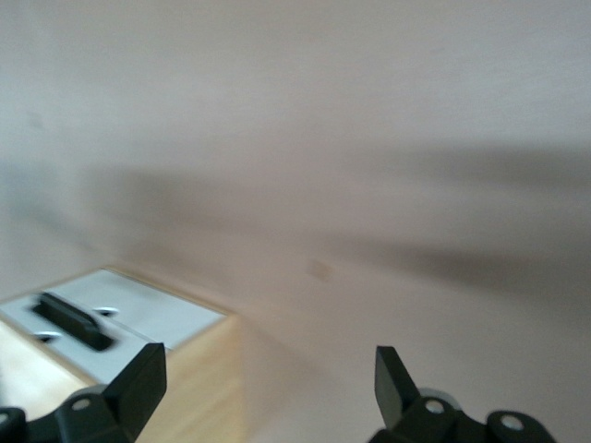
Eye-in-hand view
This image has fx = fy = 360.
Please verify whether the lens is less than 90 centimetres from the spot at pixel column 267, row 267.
Yes.

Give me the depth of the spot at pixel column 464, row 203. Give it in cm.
32.8

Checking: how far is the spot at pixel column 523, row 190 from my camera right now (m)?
0.301

